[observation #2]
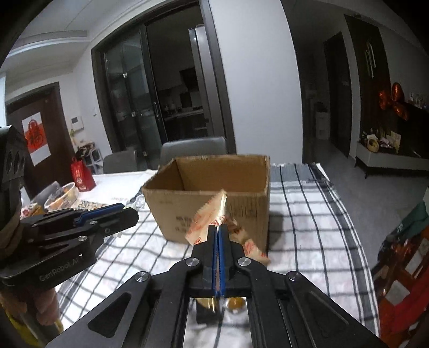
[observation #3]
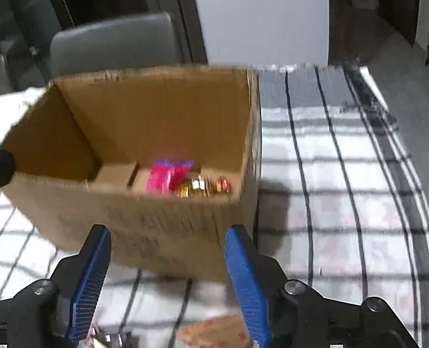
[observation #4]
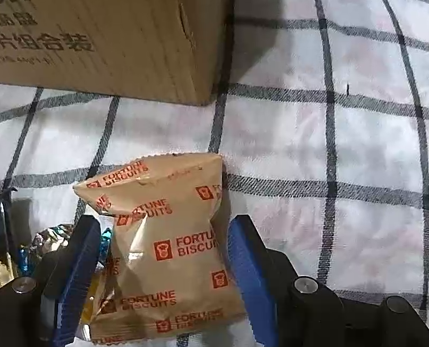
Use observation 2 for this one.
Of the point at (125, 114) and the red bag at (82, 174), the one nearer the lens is the red bag at (82, 174).
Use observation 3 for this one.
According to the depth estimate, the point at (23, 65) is 157.8 centimeters from the camera.
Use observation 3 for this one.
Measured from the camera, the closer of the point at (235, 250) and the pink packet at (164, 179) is the point at (235, 250).
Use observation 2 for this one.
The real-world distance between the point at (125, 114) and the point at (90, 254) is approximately 204.7 centimeters.
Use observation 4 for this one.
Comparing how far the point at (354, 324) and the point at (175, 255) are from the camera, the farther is the point at (175, 255).
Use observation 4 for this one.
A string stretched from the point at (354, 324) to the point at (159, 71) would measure 12.5 centimeters.
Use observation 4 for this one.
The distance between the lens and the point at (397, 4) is 19.2 centimeters.
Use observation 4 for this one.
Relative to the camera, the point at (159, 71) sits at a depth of 14.1 centimeters.
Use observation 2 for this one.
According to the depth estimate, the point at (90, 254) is 7.2 centimeters from the camera.
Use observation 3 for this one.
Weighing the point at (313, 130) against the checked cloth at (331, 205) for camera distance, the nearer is the checked cloth at (331, 205).
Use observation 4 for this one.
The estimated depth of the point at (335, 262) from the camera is 14.5 centimeters.
